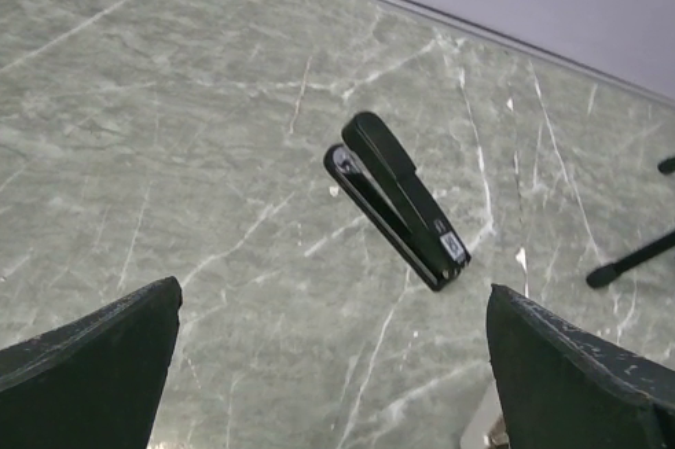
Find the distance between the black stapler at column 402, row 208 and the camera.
It's 42 cm away.
